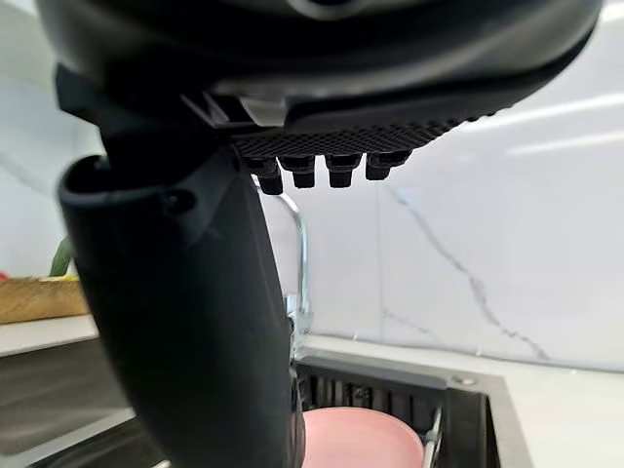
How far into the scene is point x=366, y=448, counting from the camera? 28.3 cm
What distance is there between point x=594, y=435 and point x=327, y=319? 41.7 cm
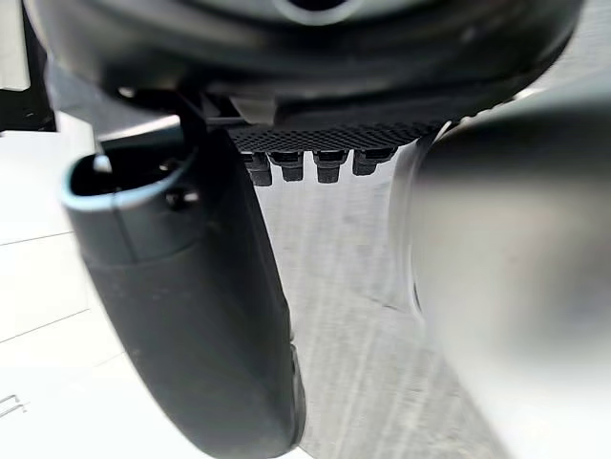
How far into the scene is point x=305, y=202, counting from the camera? 79.4 cm
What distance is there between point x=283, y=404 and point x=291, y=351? 1.2 cm
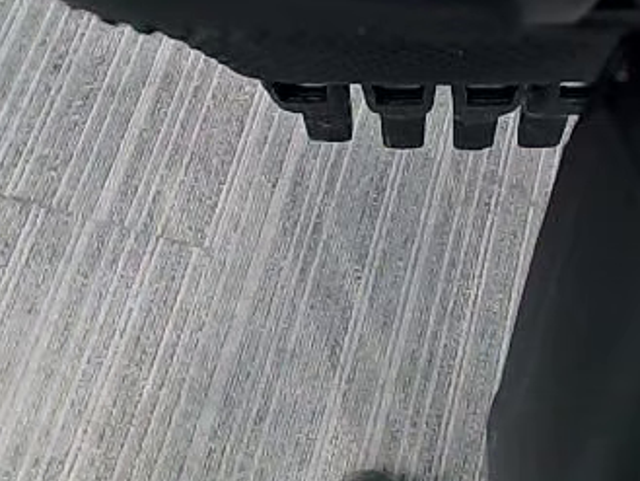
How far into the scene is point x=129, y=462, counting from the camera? 58.4 cm
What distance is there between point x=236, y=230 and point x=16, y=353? 22.7 cm
